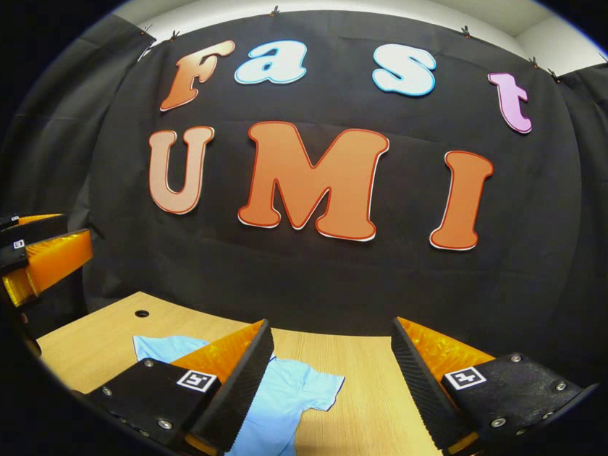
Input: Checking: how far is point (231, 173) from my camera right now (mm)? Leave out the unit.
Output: 579
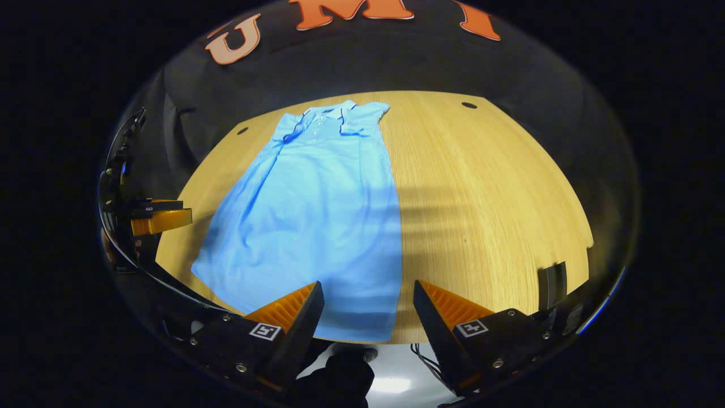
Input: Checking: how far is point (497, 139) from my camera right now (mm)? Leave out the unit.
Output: 293
